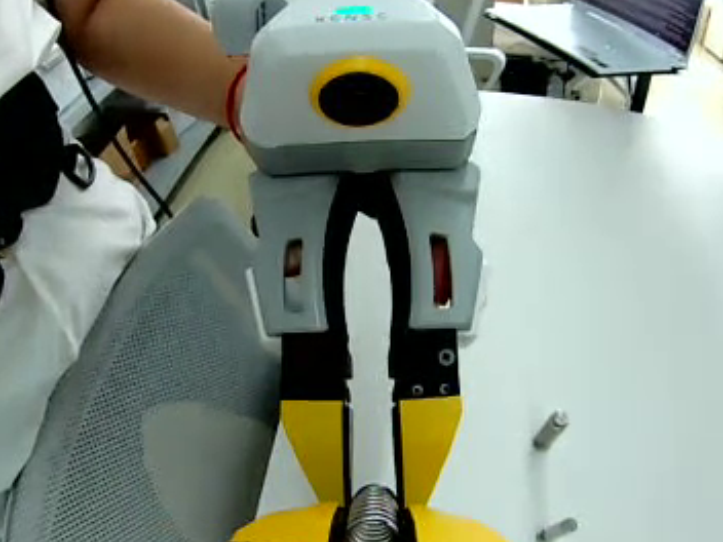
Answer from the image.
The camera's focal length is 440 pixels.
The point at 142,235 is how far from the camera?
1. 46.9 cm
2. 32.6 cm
2.
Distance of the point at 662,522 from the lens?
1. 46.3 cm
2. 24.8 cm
2.
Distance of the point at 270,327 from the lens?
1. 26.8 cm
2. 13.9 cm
2.
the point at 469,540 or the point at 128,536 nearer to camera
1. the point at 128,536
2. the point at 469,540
2.
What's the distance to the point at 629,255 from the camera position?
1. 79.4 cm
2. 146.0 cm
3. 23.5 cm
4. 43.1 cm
4.
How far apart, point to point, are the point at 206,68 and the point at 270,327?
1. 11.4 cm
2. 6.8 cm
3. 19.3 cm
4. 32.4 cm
3.
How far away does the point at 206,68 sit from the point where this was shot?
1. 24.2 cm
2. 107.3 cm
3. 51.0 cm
1.
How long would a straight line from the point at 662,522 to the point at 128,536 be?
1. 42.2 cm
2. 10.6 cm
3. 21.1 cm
1.
